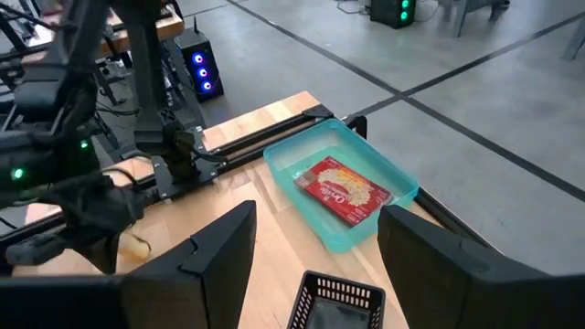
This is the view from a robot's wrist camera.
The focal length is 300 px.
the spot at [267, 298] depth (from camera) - 0.45 m
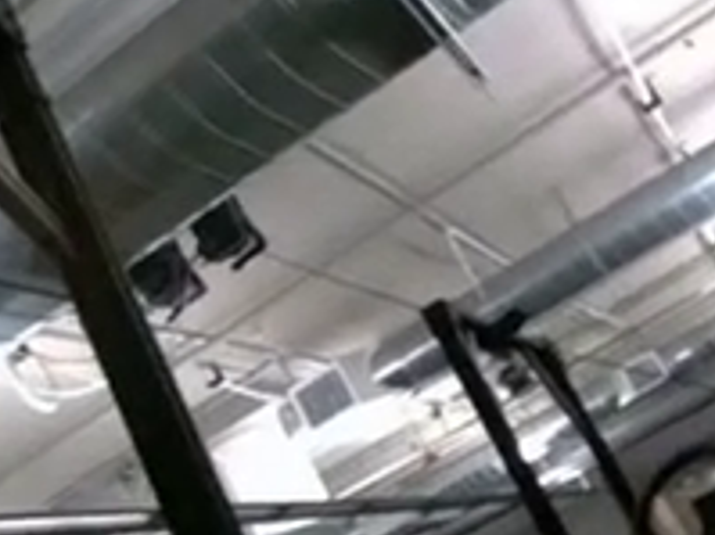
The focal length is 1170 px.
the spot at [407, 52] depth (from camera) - 3.04 m
